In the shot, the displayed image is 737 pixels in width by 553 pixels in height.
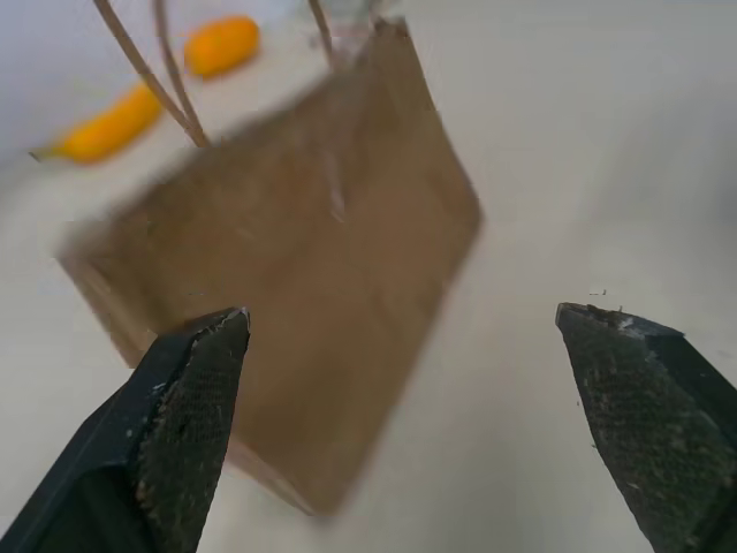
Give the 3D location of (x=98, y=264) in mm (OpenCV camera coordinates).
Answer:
(-69, -3, 114)

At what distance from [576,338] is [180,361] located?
76 mm

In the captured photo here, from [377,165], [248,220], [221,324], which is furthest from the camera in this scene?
[377,165]

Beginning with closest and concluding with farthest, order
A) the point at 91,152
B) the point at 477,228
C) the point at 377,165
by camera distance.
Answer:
the point at 377,165 → the point at 477,228 → the point at 91,152

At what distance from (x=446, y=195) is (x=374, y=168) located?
0.064m

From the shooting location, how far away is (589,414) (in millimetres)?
89

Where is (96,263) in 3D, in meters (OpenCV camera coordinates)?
(-0.069, -0.003, 0.114)

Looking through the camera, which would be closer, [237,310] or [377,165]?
[237,310]

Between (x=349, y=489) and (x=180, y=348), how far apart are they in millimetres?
149

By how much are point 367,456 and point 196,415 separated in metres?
0.149

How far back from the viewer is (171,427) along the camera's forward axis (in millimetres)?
64

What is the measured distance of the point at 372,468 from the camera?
0.207 meters

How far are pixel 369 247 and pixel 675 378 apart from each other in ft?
0.483

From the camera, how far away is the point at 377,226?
0.680 ft

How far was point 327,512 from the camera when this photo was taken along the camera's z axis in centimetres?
19.1

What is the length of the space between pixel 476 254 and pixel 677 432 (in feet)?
0.763

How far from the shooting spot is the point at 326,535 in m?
0.191

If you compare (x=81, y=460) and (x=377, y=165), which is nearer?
(x=81, y=460)

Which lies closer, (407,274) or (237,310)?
(237,310)

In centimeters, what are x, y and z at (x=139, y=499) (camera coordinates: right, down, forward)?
(-3.0, 2.8, 5.8)

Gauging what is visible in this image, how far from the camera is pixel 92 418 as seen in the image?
0.211ft

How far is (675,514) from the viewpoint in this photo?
6.6cm

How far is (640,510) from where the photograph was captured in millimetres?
73
